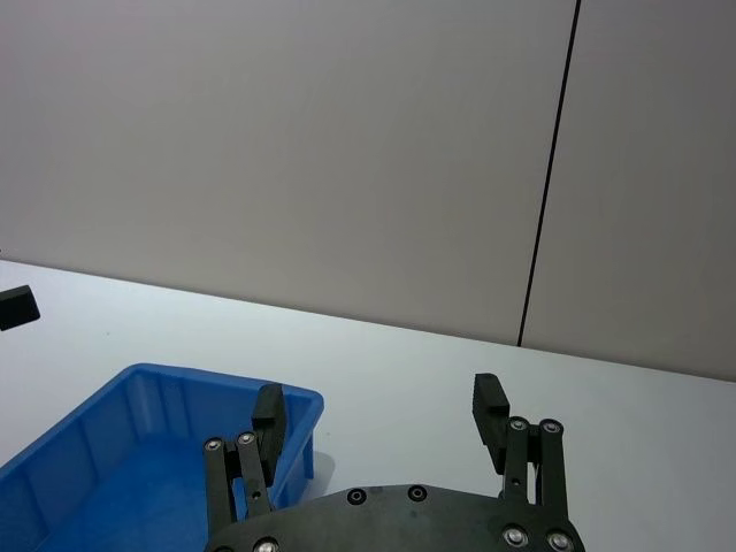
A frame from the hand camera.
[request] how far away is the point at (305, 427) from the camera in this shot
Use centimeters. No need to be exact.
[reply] I'd say 32 cm.
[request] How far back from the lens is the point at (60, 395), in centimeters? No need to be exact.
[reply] 46 cm.
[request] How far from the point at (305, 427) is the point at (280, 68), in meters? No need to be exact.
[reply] Roughly 0.41 m.
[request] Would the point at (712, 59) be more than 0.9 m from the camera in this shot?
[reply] no
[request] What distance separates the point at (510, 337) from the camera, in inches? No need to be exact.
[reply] That's 22 in.
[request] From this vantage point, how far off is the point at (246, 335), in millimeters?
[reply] The camera is 573 mm from the point at (246, 335).
